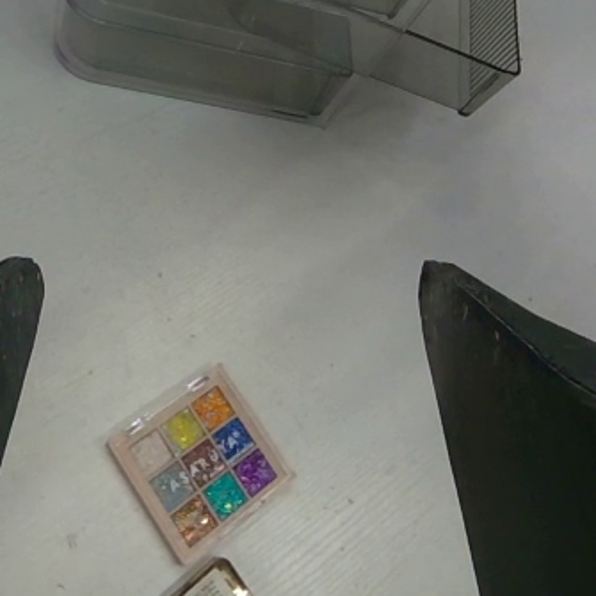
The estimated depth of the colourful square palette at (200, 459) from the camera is 14 inches.
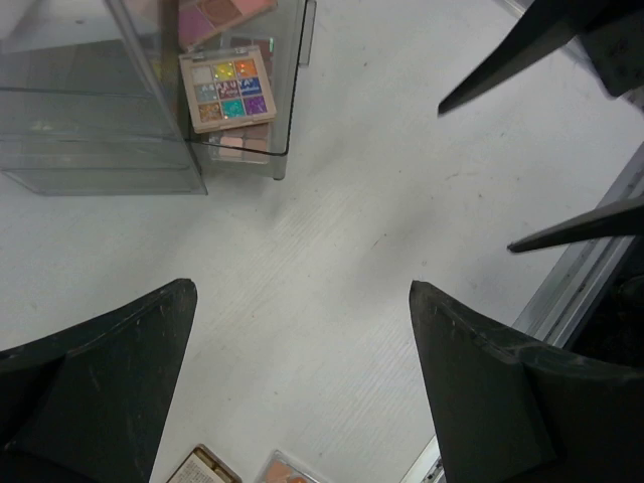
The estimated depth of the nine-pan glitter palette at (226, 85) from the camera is 13 inches.
